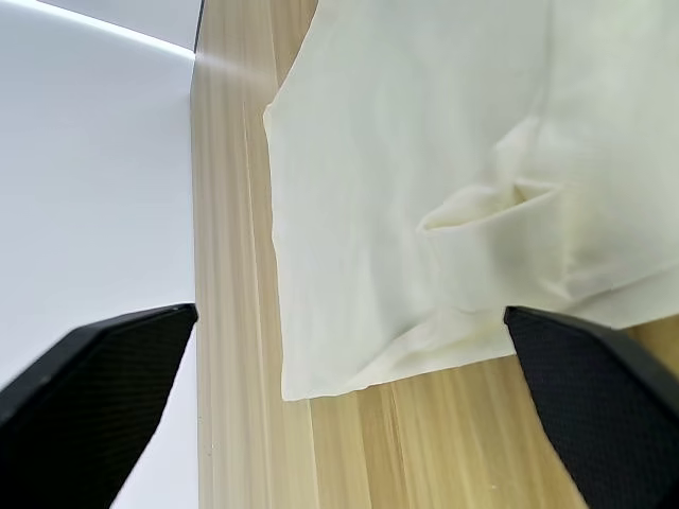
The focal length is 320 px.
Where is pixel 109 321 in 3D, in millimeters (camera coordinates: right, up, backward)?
(-48, -9, -66)

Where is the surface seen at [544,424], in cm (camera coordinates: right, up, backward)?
(4.7, -3.4, -7.5)

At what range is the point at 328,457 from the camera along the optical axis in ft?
0.825

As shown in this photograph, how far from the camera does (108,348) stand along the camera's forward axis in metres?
0.061

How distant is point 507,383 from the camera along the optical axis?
13.3 cm

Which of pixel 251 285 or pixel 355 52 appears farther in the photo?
pixel 251 285

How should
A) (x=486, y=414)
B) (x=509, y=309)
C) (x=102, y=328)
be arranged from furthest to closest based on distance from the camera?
(x=486, y=414) → (x=509, y=309) → (x=102, y=328)

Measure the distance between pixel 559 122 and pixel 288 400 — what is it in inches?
11.89

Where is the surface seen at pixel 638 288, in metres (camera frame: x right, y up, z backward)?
(0.091, -0.003, -0.099)

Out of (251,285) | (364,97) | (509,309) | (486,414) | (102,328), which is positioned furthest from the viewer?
(251,285)

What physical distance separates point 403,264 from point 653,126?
11.5cm

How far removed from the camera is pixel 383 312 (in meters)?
0.200

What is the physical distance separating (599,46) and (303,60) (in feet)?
0.853

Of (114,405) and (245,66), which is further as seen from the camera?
(245,66)

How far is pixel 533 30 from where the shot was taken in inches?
4.95

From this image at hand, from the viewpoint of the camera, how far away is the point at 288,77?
0.331 m

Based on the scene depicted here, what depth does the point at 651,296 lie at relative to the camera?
0.316ft

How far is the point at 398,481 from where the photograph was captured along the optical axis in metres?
0.186

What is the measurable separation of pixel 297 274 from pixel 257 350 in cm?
14.4

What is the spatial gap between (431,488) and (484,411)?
57 mm

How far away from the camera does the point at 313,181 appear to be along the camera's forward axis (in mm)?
282

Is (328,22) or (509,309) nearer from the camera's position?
(509,309)

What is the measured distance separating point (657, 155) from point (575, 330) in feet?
0.243
